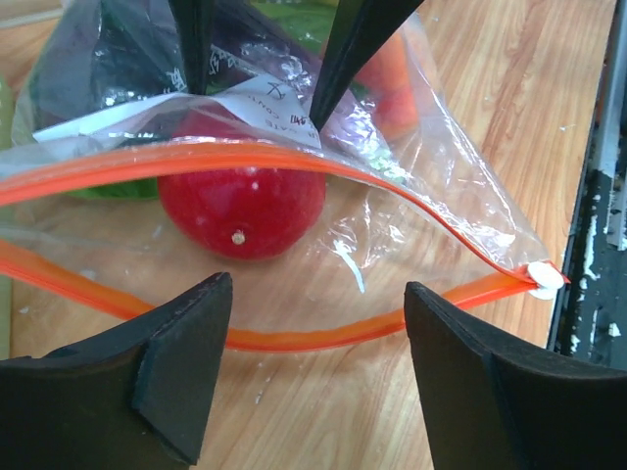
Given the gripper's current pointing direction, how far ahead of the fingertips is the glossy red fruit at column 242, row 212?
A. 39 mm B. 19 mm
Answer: B
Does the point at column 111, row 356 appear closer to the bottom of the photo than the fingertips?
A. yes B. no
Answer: A
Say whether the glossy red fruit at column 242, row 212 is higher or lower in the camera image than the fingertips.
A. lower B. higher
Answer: B
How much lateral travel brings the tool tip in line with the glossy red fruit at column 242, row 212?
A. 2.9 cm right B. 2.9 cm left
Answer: B
